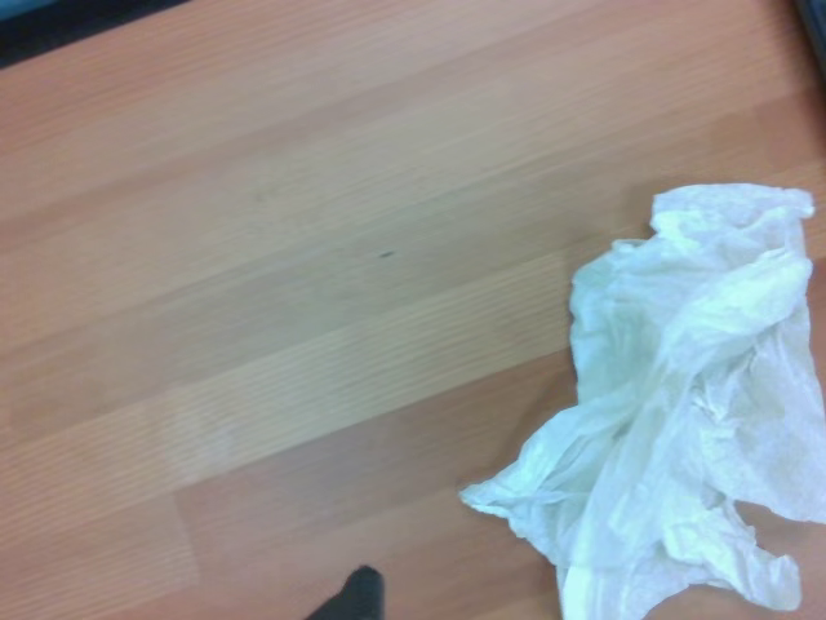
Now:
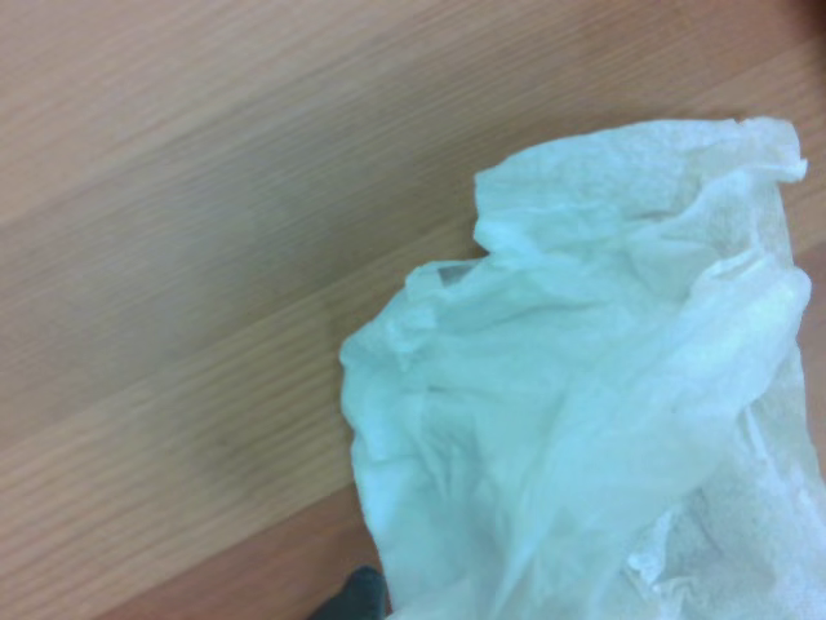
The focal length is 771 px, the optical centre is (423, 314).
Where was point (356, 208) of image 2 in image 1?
[585, 213]
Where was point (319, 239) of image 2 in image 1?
[566, 225]
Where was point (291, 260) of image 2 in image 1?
[552, 233]
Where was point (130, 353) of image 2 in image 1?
[478, 265]
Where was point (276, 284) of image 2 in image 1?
[545, 243]
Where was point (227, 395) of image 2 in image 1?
[516, 290]
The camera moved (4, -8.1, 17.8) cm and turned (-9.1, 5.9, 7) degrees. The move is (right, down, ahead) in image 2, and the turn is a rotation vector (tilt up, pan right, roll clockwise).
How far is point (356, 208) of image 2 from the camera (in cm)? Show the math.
Same point in image 1: (585, 213)
Lens distortion: small
Without the rotation = (585, 213) rotated by (9.1, -5.9, -7) degrees = (487, 73)
Disparity in y = 73 - 208 = -135 px
Pixels from centre = 73 - 314 = -241 px
Depth = (focal length * move down - pixels from centre * move ahead) / disparity = (771 * (-8.1) - (-241) * 17.8) / (-135) = (-6245.1 - (-4289.8)) / (-135) = -1955.3 / (-135) = 14.5 cm
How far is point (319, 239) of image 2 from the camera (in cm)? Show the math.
Same point in image 1: (566, 225)
Lens distortion: small
Without the rotation = (566, 225) rotated by (9.1, -5.9, -7) degrees = (469, 87)
Disparity in y = 87 - 239 = -152 px
Pixels from centre = 87 - 314 = -227 px
Depth = (focal length * move down - pixels from centre * move ahead) / disparity = (771 * (-8.1) - (-227) * 17.8) / (-152) = (-6245.1 - (-4040.6)) / (-152) = -2204.5 / (-152) = 14.5 cm
